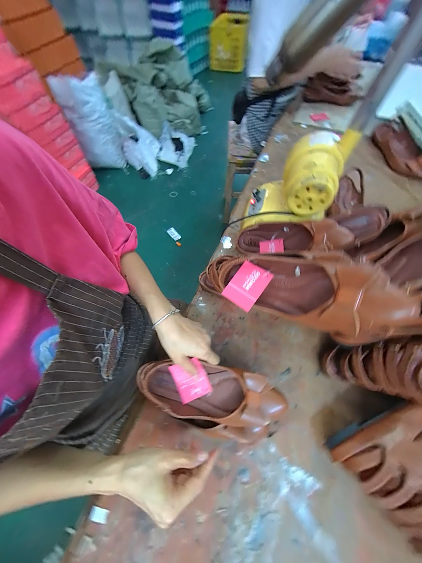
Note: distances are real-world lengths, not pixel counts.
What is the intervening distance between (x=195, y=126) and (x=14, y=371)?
262.1cm

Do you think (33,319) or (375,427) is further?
(375,427)

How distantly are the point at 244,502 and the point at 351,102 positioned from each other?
1.377m

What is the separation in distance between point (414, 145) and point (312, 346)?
80.0cm

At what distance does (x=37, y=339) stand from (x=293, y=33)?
0.545m

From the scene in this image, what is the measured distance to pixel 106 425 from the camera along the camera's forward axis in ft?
1.276

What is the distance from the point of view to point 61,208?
19.1 centimetres

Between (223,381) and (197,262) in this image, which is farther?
(197,262)

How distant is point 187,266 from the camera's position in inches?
51.56

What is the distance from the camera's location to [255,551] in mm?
281

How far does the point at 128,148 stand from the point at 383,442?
2352mm

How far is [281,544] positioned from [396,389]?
0.302m

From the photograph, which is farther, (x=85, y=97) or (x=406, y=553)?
(x=85, y=97)

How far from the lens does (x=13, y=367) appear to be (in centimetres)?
18.7

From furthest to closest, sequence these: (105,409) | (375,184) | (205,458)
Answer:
(375,184) → (105,409) → (205,458)

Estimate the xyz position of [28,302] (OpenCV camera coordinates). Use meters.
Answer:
(-0.174, 0.020, 0.175)

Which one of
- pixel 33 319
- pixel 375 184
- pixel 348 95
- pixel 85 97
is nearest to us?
pixel 33 319

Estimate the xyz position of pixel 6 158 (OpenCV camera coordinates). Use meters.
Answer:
(-0.170, -0.102, 0.153)

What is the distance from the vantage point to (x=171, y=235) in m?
1.436

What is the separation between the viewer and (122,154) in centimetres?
182.6

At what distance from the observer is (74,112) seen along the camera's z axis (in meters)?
1.576

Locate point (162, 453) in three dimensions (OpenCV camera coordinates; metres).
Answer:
(-0.066, 0.232, 0.247)

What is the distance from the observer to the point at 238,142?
3.478 ft
